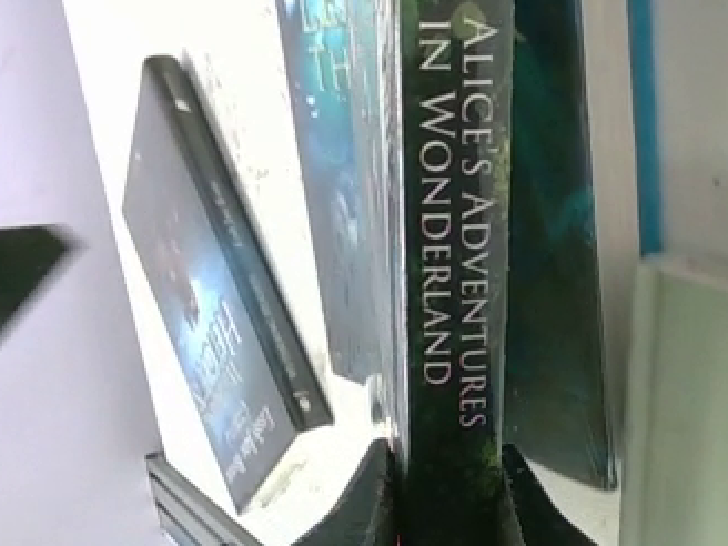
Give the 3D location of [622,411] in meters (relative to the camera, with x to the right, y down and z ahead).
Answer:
(0.061, 0.033, 0.198)

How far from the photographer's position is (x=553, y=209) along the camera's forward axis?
19.7 centimetres

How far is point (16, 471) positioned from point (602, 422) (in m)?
0.696

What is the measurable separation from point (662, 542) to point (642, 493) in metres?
0.012

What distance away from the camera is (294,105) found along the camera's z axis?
1.006 ft

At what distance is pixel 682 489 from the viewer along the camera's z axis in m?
0.184

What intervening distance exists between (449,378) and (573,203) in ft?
0.274

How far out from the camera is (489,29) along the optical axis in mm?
110

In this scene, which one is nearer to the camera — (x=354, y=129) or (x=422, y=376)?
(x=422, y=376)

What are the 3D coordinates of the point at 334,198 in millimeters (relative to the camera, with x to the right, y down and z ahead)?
(-9, -24, 295)

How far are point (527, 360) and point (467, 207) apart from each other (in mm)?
109

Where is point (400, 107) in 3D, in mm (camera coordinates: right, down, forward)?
(5, -21, 113)

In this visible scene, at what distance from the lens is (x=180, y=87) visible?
1.540 feet

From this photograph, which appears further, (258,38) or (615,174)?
(258,38)

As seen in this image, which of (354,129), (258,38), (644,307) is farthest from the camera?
(258,38)

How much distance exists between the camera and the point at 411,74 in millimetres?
112

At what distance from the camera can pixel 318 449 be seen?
433mm

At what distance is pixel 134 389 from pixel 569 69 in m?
0.705

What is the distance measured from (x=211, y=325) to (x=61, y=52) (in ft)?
1.373

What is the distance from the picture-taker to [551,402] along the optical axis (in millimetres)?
212

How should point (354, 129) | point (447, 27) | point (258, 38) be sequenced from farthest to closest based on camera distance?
point (258, 38) > point (354, 129) > point (447, 27)

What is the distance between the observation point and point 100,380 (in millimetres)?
810
